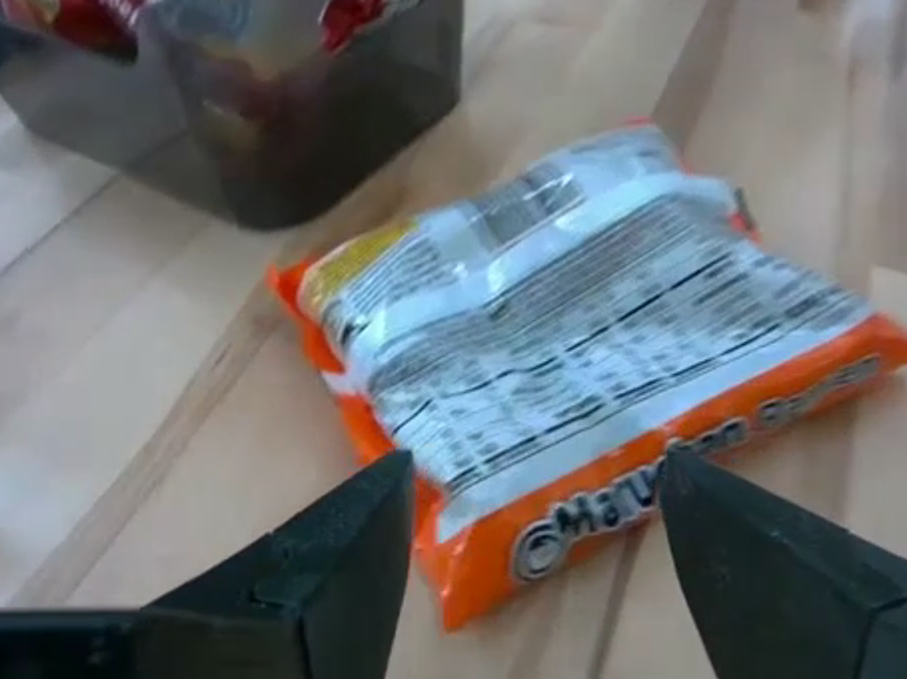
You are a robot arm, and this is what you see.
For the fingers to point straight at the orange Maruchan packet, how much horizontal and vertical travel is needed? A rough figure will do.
2 cm to the right, then 0 cm up

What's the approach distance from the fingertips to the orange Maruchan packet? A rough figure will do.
about 5 cm

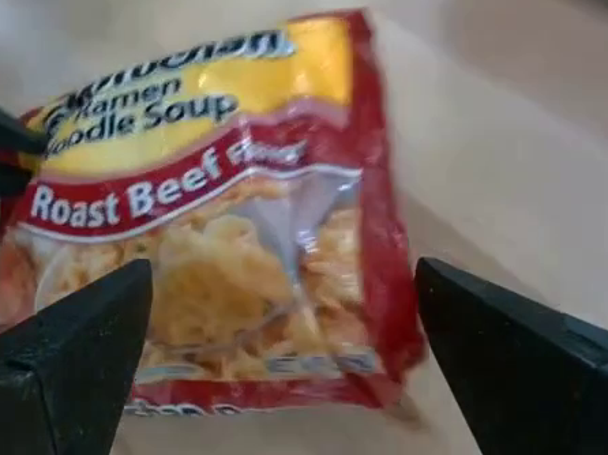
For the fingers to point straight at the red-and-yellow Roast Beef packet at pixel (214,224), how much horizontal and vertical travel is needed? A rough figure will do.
2 cm to the left, then 1 cm up

